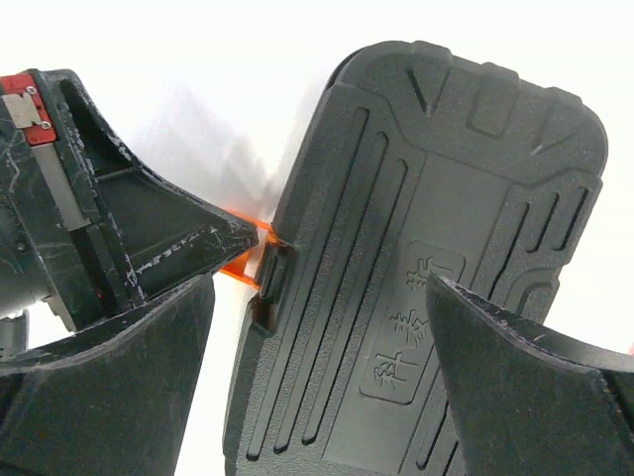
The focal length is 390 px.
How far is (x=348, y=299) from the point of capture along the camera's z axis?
0.187 metres

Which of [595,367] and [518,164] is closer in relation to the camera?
[595,367]

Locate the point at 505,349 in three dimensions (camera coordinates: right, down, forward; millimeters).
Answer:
(39, 25, 86)

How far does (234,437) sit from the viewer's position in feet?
0.637

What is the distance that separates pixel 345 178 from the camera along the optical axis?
178 mm

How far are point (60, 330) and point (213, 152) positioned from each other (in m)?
0.151

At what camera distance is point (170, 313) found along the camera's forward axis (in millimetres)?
108

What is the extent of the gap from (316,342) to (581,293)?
7.48 inches

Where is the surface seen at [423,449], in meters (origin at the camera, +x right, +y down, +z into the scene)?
(0.048, 0.113, 0.201)

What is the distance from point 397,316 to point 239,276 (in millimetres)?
94

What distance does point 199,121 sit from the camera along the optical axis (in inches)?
9.03

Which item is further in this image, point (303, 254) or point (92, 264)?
point (303, 254)

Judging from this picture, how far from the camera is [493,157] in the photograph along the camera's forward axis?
180 mm

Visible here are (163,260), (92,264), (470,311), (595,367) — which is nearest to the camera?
(595,367)

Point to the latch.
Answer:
(248, 260)

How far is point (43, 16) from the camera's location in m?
0.213

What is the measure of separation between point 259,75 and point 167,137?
2.58 inches

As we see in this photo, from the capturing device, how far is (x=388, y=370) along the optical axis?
194 mm
